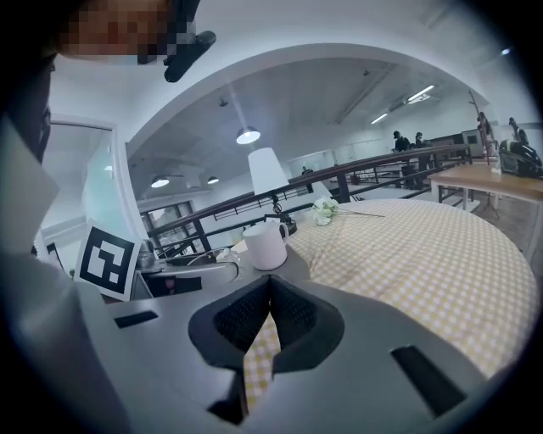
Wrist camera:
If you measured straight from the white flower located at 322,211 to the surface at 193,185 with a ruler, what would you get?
Around 4.74 metres.
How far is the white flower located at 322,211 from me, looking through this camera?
Around 0.51 metres.
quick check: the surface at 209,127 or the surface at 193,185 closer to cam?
The surface at 209,127.
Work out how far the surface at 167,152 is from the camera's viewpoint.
Around 2.98 metres.
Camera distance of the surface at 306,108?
Around 3.37 metres.
